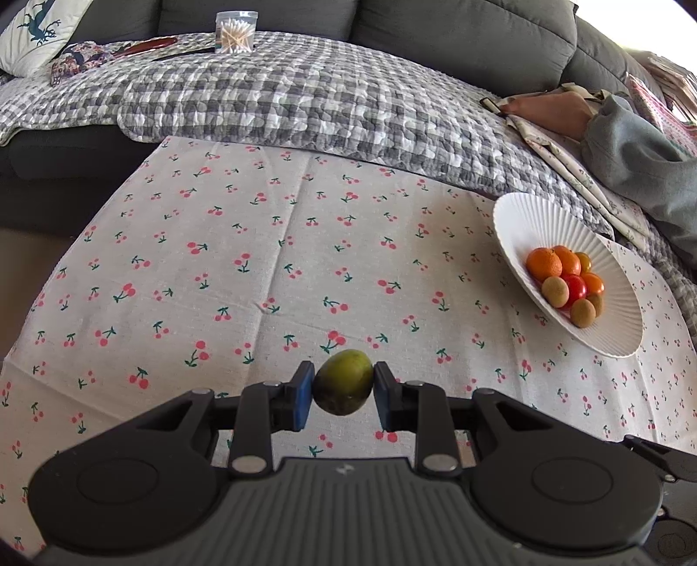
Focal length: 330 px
I want the one farther from the camera, the spot at pixel (455, 158) or the spot at pixel (387, 240).
spot at pixel (455, 158)
I want the one farther from the camera, the grey checked quilt at (279, 100) or the spot at pixel (398, 272).
grey checked quilt at (279, 100)
I want the one farther from the camera, the spot at pixel (532, 426) or the spot at pixel (544, 281).
spot at pixel (544, 281)
I want the one farther from the camera, the spot at pixel (579, 149) or the spot at pixel (271, 235).
spot at pixel (579, 149)
What is the Euclidean distance between the grey checked quilt at (279, 100) and the spot at pixel (387, 240)? (Unit: centimeters) Leave out the unit.
21.5
